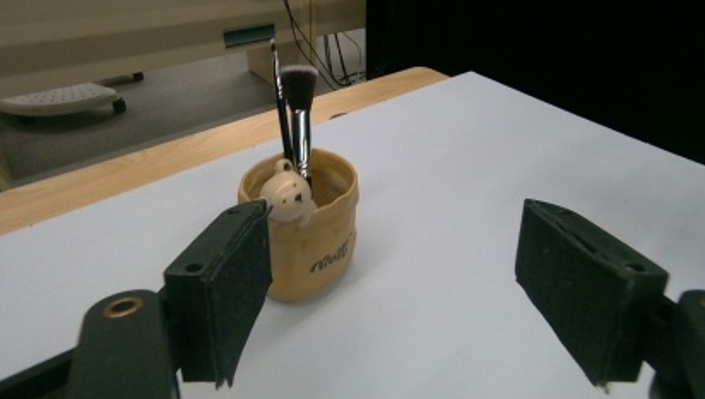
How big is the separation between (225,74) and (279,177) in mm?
2073

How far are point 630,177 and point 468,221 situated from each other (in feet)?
0.71

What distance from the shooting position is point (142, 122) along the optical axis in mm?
1607

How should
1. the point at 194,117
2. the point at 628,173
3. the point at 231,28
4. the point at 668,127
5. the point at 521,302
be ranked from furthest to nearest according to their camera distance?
the point at 194,117 > the point at 231,28 > the point at 668,127 > the point at 628,173 > the point at 521,302

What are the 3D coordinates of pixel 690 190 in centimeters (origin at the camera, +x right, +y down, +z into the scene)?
(35.8, -0.9, 38.7)

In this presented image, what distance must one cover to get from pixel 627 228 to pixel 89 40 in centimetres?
139.9

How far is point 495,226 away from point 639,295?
27.7 cm

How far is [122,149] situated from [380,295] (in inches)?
59.73

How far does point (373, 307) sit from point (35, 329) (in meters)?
0.22

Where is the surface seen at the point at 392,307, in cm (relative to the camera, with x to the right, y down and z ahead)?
(2.8, 7.6, 25.9)

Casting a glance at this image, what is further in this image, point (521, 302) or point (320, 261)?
point (521, 302)

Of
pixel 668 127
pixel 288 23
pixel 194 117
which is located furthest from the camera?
pixel 194 117

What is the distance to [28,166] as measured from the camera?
133.6 centimetres

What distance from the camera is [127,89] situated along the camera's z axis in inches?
72.07

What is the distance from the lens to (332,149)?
0.41 m

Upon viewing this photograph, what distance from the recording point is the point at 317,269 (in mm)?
242

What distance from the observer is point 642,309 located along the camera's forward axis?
6.5 cm

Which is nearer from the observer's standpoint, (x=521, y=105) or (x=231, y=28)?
(x=521, y=105)

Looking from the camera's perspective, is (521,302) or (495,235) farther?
(495,235)

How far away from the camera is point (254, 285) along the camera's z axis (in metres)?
0.09

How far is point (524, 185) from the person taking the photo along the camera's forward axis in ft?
1.24

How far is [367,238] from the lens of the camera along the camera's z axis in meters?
0.31

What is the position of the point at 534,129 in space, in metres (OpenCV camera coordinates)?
(0.235, -0.090, 0.475)
